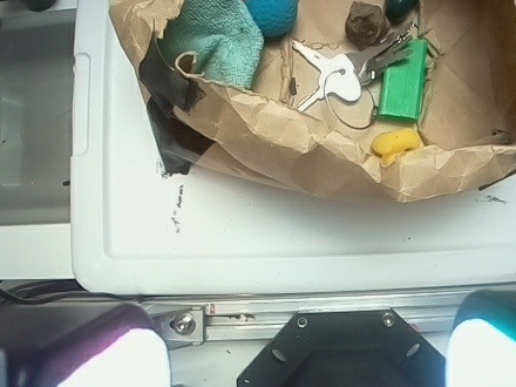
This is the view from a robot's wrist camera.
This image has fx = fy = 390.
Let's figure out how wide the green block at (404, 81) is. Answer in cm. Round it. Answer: Something like 3 centimeters.
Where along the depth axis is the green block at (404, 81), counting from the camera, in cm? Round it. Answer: Depth: 28 centimeters.
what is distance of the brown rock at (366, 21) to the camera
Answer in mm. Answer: I'd say 274 millimeters.
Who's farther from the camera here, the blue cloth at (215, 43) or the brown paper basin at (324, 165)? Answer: The more distant is the blue cloth.
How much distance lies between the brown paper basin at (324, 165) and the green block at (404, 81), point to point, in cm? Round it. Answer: Approximately 14 centimeters.
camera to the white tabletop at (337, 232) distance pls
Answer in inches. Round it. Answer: It's about 11 inches away.
